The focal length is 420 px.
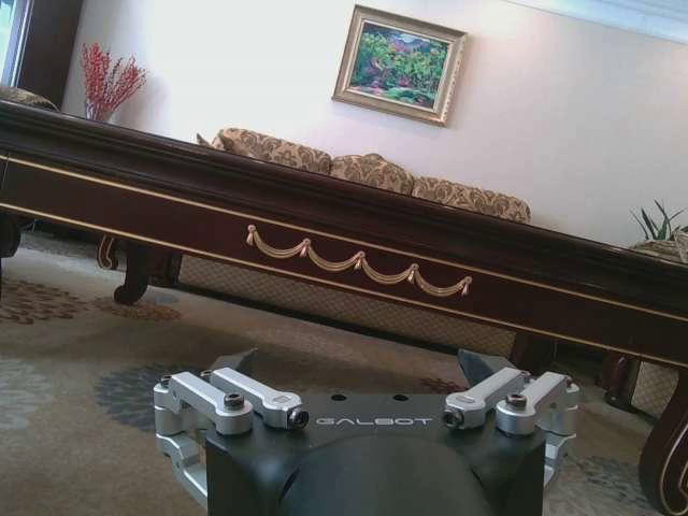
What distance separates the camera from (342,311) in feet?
6.474

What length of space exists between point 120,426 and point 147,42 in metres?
2.898

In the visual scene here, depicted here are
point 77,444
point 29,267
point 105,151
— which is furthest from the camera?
point 29,267

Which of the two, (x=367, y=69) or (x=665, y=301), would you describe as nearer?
(x=665, y=301)

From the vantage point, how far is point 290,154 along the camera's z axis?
2567 mm

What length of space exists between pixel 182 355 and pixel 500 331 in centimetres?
144.6

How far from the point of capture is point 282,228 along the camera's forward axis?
82.0cm

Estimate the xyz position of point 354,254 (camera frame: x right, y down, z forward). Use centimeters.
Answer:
(2.9, -1.3, 82.4)

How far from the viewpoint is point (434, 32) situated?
281.7cm

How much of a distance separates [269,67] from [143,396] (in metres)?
2.550

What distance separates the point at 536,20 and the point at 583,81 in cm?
51.6

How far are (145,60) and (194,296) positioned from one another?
73.84 inches

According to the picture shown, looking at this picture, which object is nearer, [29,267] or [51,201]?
[51,201]

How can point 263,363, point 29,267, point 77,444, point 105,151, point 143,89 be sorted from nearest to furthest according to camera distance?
point 77,444 → point 105,151 → point 263,363 → point 29,267 → point 143,89

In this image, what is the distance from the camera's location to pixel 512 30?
2836 mm

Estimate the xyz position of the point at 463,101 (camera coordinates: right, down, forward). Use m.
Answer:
(0.847, -1.084, 2.852)

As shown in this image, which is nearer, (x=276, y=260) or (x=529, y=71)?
(x=276, y=260)

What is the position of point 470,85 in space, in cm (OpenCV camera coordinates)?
(89.0, -119.3, 284.8)

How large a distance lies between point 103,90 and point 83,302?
6.194ft

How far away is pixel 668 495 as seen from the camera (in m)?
0.859

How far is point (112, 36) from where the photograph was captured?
2.817 m

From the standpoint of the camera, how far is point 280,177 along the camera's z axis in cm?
79.0

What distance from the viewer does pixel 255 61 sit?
283.3 cm
